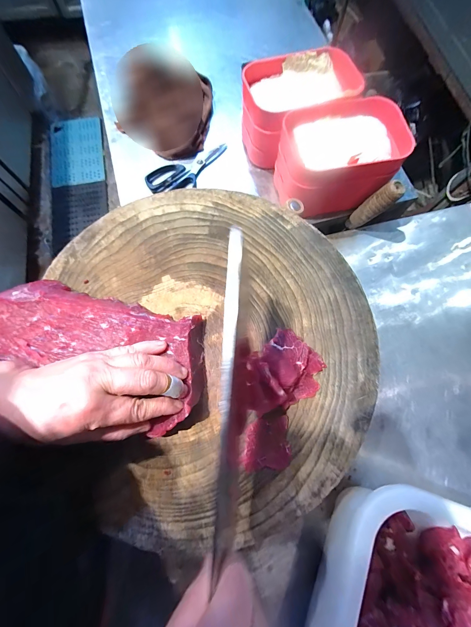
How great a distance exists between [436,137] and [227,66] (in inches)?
42.69

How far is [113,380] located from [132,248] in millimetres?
180

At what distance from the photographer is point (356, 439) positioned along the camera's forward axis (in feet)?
0.882

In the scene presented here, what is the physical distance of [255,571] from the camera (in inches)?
12.61

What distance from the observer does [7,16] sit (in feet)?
5.449

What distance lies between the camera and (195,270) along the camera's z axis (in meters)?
0.313

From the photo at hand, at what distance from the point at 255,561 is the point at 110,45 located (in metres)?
1.033

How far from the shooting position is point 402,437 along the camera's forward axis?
366mm

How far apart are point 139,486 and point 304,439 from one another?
0.176 m

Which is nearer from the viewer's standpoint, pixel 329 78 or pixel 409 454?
pixel 409 454

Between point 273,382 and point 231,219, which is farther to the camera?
point 231,219

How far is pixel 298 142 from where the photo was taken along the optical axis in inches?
16.18

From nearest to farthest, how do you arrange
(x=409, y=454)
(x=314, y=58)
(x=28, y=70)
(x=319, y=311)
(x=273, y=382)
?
(x=273, y=382) → (x=319, y=311) → (x=409, y=454) → (x=314, y=58) → (x=28, y=70)

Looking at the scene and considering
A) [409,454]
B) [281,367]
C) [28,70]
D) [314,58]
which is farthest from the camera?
[28,70]

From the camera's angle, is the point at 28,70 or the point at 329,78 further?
the point at 28,70

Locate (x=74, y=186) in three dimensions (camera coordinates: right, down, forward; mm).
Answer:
(-893, -703, 1384)

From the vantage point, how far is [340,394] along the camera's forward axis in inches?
11.03

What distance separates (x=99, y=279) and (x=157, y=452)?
0.210 m

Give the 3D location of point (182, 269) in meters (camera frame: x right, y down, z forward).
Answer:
(-0.066, -0.055, 0.312)

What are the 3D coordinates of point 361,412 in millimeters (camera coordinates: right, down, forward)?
(138, 109, 275)

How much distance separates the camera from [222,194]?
0.335 metres

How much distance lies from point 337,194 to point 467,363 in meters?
0.340

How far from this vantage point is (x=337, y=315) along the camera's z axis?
303 mm
